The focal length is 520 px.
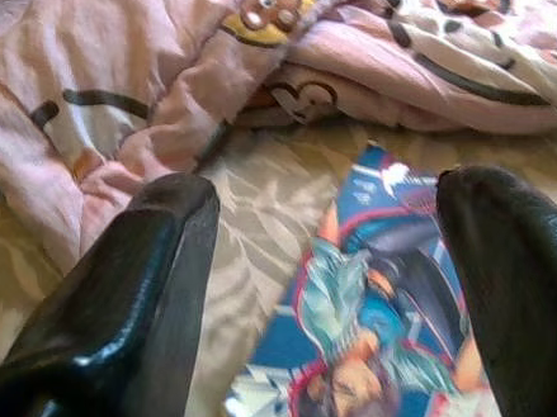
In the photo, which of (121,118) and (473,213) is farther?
(121,118)

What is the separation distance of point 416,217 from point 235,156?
130mm

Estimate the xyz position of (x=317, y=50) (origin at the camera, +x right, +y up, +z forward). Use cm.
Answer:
(2.6, 10.3, 32.9)

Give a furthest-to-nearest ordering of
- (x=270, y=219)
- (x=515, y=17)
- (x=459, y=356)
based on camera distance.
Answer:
(x=515, y=17) → (x=270, y=219) → (x=459, y=356)

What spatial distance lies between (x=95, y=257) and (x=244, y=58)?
0.891ft

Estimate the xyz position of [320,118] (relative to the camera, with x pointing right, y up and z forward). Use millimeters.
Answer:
(30, 64, 361)

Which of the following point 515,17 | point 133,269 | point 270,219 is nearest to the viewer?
point 133,269

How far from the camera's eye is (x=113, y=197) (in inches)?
12.01

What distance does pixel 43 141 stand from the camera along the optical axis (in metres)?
0.306

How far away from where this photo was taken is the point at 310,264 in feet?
0.905

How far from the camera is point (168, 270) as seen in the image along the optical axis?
6.7 centimetres

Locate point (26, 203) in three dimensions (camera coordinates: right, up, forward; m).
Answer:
(-0.136, 0.003, 0.287)

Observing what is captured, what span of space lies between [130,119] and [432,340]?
0.713ft

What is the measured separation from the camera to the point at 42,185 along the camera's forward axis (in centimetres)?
29.2

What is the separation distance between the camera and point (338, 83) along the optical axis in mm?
334

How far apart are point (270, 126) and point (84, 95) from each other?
0.123 metres

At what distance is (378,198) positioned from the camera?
1.000 ft

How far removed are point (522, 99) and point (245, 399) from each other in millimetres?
250

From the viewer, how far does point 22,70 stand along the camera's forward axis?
0.307 metres

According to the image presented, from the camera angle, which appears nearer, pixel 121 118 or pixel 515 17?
pixel 121 118

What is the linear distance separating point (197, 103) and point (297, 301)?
5.52 inches

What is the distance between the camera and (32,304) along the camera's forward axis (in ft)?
0.976

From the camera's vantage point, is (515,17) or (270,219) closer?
(270,219)
